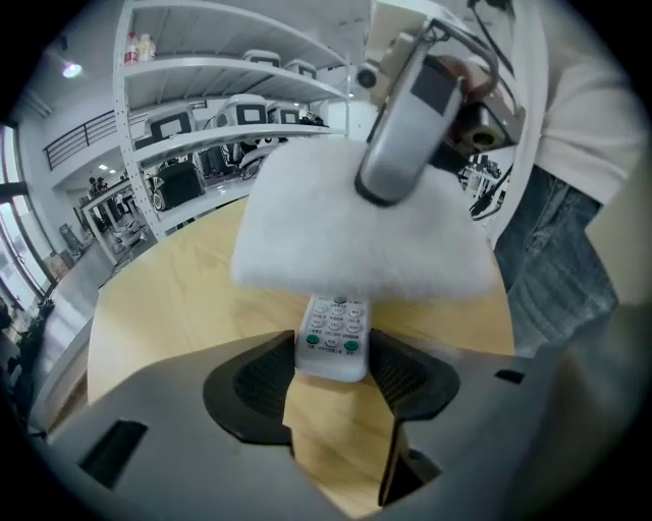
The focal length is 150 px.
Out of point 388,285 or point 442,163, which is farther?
point 442,163

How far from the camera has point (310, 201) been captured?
8.4cm

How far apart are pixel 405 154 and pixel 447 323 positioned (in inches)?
5.41

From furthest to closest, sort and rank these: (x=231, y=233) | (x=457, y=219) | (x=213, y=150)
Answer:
(x=213, y=150) → (x=231, y=233) → (x=457, y=219)

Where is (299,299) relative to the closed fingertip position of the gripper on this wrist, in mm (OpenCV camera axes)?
(-37, -14, 31)

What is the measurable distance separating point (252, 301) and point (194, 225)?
0.316 meters

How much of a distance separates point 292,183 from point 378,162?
2.03 inches

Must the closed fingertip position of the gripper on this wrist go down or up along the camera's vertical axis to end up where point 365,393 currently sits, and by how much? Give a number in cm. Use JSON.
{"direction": "down", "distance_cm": 3.5}

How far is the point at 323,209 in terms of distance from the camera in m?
0.084

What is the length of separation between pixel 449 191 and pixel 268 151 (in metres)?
1.371

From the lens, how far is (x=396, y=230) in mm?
86

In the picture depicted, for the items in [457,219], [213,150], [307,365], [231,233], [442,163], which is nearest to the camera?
[307,365]

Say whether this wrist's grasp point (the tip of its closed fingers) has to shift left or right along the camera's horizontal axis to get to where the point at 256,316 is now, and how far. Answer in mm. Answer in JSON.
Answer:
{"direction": "left", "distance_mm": 75}

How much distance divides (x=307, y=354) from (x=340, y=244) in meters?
0.058

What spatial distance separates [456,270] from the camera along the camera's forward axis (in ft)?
0.269

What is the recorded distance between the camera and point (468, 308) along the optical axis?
11.7 cm

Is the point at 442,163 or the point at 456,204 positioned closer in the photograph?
the point at 456,204

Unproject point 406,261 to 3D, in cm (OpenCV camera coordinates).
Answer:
(4.4, 0.2, 8.2)

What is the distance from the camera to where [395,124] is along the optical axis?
0.066 meters

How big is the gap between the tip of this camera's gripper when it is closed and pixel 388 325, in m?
0.043

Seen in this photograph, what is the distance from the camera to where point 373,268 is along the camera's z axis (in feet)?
0.267

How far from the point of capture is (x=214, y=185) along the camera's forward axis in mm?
1028

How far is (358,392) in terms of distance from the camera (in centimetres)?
8.0

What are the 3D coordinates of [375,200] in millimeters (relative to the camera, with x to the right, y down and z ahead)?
(28, -35, 89)

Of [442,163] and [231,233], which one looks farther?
[231,233]

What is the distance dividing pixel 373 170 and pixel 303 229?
5.3 cm

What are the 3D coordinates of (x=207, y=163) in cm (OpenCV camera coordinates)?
(-403.9, -314.2, 378.8)
